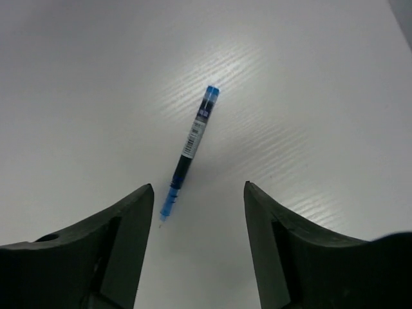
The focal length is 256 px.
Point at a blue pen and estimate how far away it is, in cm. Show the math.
Position in the image: (192, 145)
Opposite edges: (161, 221), (214, 86)
Apparent size = √((214 − 161)² + (221 − 86)²) = 145 px
True size ≈ 11.9 cm
Depth = focal length × true size / apparent size = 256 × 11.9 / 145 = 21.0 cm
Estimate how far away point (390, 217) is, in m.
0.210
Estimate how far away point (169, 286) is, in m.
0.224
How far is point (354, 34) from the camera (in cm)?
19.3
